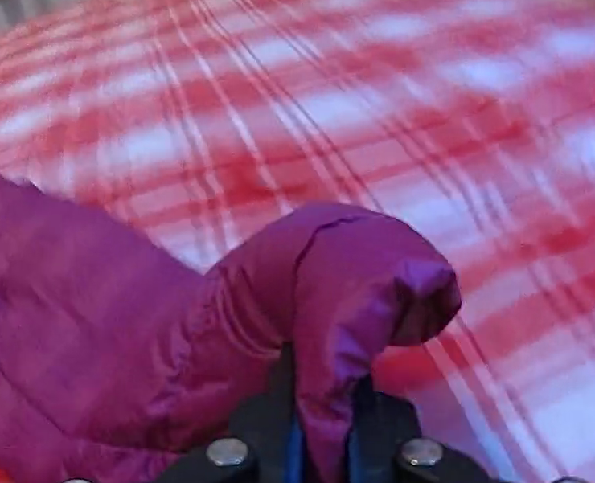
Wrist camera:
The distance from the camera to point (419, 200) is 0.328 m.
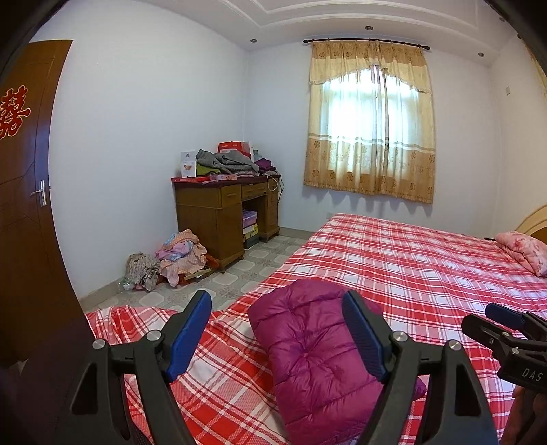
The distance from the camera to point (302, 66) is 2.020 m.
